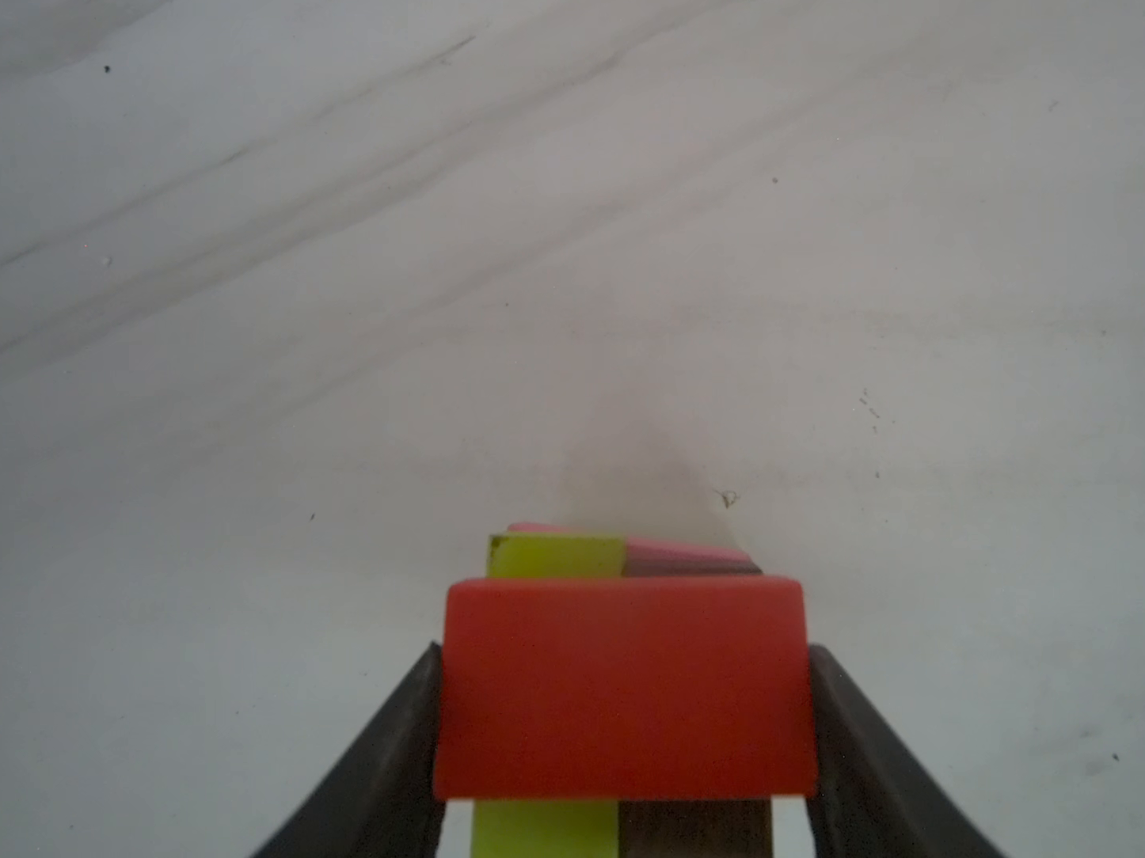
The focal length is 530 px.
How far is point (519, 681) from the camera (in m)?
0.088
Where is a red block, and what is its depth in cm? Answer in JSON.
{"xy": [633, 688], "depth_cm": 8.7}
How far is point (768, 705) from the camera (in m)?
0.086
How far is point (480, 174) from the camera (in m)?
0.188
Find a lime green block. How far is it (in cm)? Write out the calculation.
Location: (522, 833)
Endpoints: (473, 832), (618, 832)
Size in the image = 618 - 473 = 145 px
True size ≈ 2.9 cm
Depth = focal length × true size / size in the image = 530 × 2.9 / 145 = 10.6 cm
